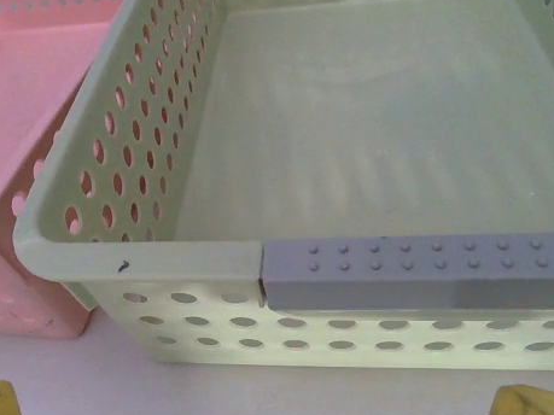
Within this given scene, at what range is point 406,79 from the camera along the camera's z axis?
276 mm

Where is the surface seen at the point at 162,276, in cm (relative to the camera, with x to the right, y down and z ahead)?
(-2.7, 1.6, 10.8)

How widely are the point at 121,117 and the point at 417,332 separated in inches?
4.91

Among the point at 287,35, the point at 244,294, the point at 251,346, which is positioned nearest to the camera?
the point at 244,294

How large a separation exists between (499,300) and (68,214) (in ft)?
0.376

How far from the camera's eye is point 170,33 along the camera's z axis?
9.33 inches

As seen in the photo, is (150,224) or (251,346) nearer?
(251,346)

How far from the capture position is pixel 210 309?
0.127m

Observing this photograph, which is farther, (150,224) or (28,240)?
(150,224)

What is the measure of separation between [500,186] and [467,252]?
135 mm

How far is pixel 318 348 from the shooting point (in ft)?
0.495

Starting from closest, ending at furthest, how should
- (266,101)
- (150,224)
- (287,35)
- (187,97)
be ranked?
(150,224)
(187,97)
(266,101)
(287,35)

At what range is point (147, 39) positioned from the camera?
0.209m

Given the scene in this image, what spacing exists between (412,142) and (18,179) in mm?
178

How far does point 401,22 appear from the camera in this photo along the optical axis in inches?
12.43

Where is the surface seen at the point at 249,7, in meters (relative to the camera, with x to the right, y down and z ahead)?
(-0.020, -0.143, 0.348)

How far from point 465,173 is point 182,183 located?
0.132m

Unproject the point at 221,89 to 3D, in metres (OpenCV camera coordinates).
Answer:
(-0.034, -0.070, 0.286)

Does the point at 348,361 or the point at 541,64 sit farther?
the point at 541,64

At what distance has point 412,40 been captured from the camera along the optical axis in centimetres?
30.1

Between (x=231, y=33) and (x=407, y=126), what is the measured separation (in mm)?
150

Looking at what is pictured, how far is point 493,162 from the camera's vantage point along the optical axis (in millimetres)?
227

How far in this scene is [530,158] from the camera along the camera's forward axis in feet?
0.746
